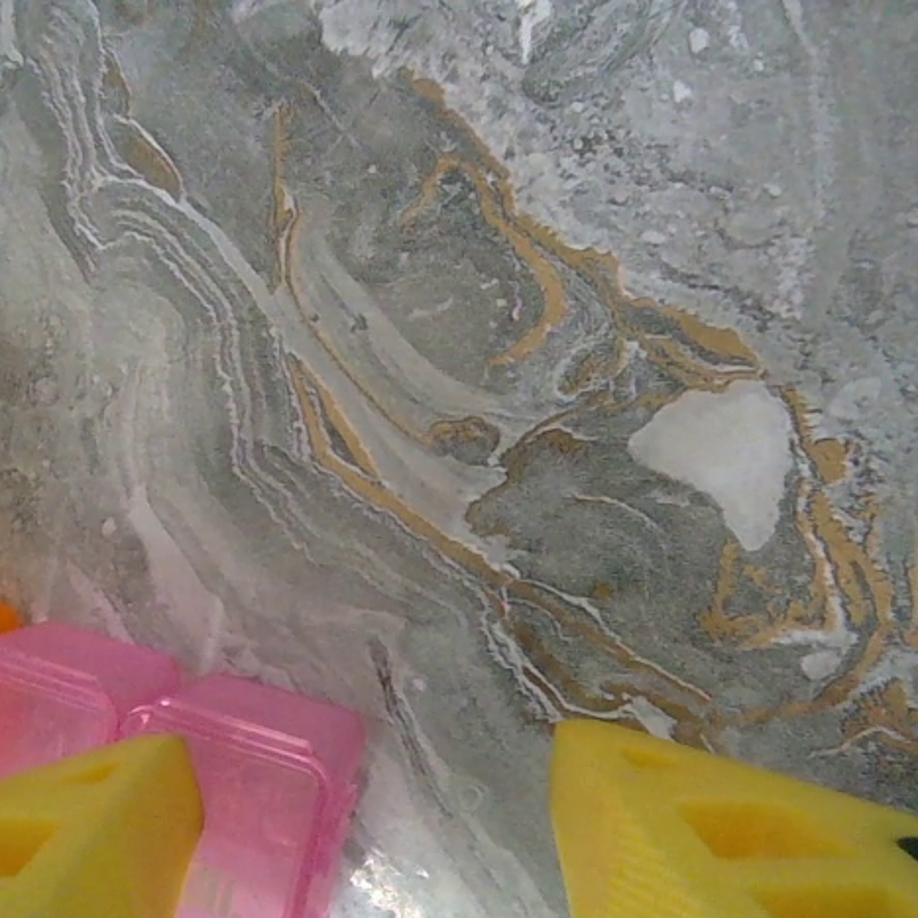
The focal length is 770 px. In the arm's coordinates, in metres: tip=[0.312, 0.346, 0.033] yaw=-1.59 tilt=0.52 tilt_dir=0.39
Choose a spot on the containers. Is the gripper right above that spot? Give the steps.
Containers: at (244, 804)
Spot straight below the gripper: (395, 721)
Offset right in the image ≈ -0.016 m
Offset up in the image ≈ -0.006 m
Image right, in the arm's axes = (cos(yaw), sin(yaw)) = (cos(-1.59), sin(-1.59)) = (-0.019, -1.000)
Image up, in the arm's axes = (-sin(yaw), cos(yaw)) = (1.000, -0.019)
Move = offset right · image right + offset up · image up = -0.016 · (-0.019, -1.000) + (-0.006) · (1.000, -0.019) = (-0.006, 0.016) m
New position = tip + move = (0.312, 0.346) + (-0.006, 0.016) = (0.306, 0.362) m
Distance to move = √((-0.006)² + 0.016²) = 0.017 m
Lined up (within 0.02 m)? 0.017 < 0.02, so yes
